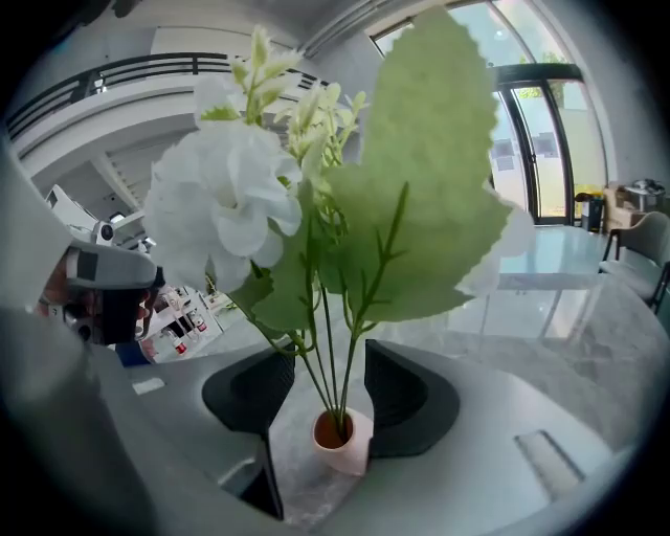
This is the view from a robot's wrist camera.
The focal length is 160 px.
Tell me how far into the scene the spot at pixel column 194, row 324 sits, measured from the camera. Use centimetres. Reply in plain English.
About 112.5 cm.

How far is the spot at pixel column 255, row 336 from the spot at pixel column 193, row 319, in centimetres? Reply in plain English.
Approximately 129.5 cm.

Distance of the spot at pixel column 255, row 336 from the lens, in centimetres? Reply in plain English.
About 44.0 cm.

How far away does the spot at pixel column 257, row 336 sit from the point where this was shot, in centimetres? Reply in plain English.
About 43.9 cm from the camera.

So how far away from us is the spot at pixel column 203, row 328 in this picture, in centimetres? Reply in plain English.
That's 119.2 cm.

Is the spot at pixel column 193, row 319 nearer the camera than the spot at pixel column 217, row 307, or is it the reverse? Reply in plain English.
Pretty sure it's the spot at pixel column 193, row 319.

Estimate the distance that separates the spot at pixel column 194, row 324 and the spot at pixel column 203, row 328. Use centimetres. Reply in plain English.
Looks like 10.1 cm.

